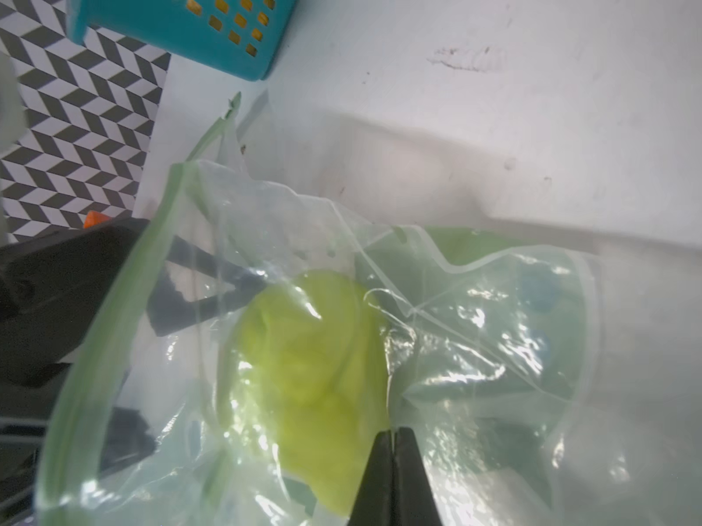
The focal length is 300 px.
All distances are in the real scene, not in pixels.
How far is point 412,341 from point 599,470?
0.067m

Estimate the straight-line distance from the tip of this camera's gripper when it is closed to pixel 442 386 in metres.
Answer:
0.032

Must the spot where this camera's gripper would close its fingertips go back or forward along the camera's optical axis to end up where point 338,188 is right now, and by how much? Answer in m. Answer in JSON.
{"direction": "forward", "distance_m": 0.074}

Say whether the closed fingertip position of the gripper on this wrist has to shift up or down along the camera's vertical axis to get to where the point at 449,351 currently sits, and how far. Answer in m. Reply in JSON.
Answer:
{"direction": "up", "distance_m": 0.022}

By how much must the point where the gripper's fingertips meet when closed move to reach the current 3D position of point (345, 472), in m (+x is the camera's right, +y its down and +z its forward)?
(-0.013, 0.011, 0.003)

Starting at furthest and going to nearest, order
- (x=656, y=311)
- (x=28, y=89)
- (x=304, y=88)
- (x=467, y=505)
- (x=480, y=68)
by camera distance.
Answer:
(x=28, y=89) > (x=304, y=88) > (x=480, y=68) > (x=467, y=505) > (x=656, y=311)

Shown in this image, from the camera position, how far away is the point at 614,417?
0.261 ft

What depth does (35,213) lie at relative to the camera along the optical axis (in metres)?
0.474

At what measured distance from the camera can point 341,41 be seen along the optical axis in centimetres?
18.7

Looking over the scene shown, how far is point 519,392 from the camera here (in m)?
0.096

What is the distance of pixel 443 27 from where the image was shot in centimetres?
13.8

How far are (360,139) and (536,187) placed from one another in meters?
0.094

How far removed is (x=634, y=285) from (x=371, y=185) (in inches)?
4.29

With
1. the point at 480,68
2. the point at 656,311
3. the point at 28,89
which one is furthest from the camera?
the point at 28,89

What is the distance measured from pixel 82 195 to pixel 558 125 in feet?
2.080

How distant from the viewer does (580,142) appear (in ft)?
0.306

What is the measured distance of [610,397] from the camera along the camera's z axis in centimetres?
8.0

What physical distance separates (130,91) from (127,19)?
37.0 cm

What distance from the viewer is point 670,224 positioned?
0.076 m

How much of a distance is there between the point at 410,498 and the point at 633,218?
0.094 meters

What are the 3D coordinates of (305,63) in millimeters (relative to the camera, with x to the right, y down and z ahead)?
(-30, -129, 209)

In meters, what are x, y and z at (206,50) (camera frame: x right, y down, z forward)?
(-0.092, -0.127, 0.199)

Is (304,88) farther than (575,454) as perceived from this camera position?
Yes

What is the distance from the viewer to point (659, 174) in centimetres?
7.9

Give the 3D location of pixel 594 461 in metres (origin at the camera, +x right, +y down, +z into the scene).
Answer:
(0.072, 0.055, 0.081)

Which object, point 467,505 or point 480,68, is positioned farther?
point 480,68

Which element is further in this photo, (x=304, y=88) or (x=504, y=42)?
(x=304, y=88)
